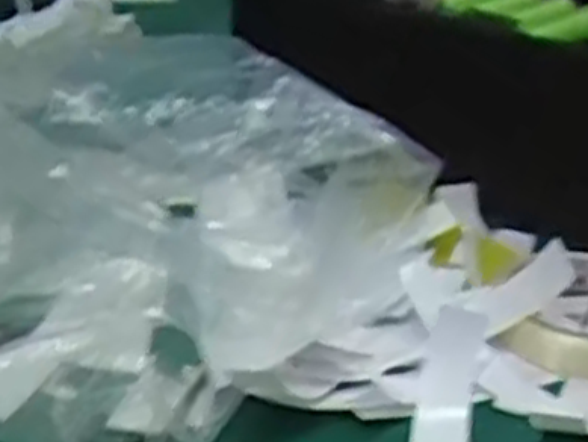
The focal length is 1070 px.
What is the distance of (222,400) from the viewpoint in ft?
1.629

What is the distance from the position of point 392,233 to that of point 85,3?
42.7 centimetres

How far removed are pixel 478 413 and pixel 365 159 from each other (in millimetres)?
174

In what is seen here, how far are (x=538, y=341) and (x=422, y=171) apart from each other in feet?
0.415

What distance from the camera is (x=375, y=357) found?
1.774 feet

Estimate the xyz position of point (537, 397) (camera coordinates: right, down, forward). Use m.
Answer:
(0.121, 0.088, 0.523)

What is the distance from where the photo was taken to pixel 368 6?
0.786 meters

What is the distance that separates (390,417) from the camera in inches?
19.49

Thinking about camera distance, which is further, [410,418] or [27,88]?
[27,88]

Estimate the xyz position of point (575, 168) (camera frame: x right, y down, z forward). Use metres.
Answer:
(0.207, -0.038, 0.778)

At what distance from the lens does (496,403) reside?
51.9cm

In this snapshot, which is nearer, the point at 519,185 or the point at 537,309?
the point at 537,309

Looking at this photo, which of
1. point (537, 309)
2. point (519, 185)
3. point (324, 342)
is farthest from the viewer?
point (519, 185)

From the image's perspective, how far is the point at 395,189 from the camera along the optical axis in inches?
24.45

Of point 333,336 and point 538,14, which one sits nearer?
point 333,336

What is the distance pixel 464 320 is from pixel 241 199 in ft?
0.494

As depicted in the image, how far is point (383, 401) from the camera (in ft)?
1.611

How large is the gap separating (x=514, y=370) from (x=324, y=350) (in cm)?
9.7

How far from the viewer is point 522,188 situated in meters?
0.844

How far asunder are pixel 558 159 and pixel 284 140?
0.271 m

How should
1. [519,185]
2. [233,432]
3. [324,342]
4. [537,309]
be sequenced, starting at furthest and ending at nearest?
[519,185] > [537,309] > [324,342] > [233,432]

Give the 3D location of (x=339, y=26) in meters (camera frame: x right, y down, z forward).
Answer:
(0.034, -0.145, 0.803)

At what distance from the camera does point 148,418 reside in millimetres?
460
